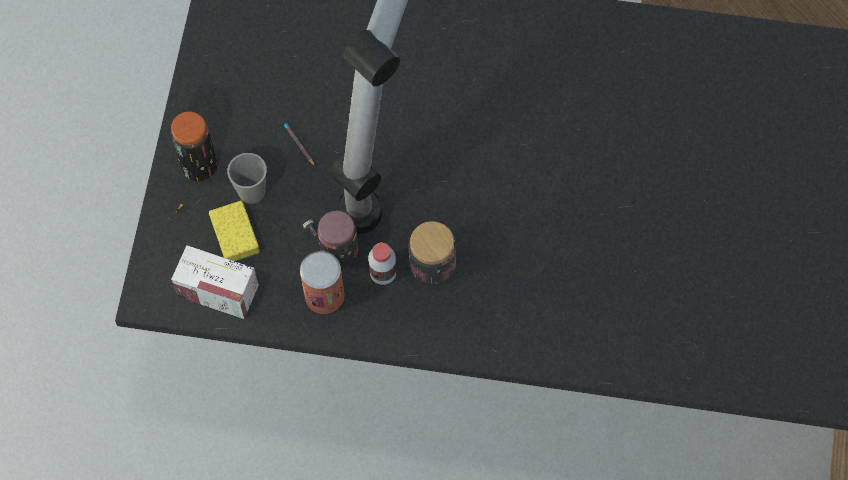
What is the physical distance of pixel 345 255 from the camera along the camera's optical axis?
9.983 ft

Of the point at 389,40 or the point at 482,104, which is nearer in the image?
the point at 389,40

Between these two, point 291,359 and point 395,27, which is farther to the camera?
point 291,359

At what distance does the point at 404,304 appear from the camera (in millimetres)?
3056

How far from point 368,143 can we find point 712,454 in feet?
4.463

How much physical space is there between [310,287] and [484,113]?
0.484 m

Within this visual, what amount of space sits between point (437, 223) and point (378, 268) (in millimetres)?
123

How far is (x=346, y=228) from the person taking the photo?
3005mm

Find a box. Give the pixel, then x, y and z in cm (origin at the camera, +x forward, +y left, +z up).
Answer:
[215,282], at (299.1, 34.2, -7.0)

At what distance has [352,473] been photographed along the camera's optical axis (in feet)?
12.638

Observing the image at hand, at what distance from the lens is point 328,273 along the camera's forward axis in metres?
2.948

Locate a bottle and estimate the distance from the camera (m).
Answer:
[382,264], 3.005 m

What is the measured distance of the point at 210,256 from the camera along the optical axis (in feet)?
9.873

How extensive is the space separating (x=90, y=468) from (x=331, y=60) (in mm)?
1151

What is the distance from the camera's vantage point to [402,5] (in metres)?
2.731

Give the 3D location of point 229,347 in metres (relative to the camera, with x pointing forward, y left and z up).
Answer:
(3.968, 0.423, -0.234)

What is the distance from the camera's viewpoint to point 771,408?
2.976 metres

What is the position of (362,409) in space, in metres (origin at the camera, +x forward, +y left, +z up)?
(3.908, 0.132, -0.363)
